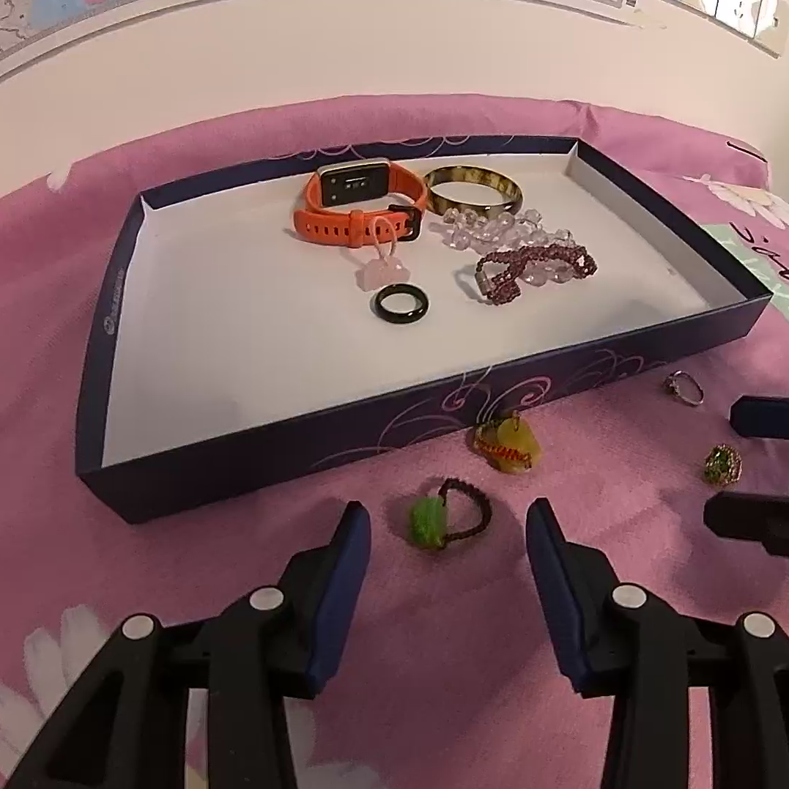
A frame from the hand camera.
If the arm was aimed at the yellow pendant but stopped at the green stone, on which side of its target did it miss, right or left?
(a) left
(b) right
Answer: b
Sweeping a sheet leftward across the whole view, which ends up covered last: the yellow pendant or the green stone?
(a) the green stone
(b) the yellow pendant
Answer: b
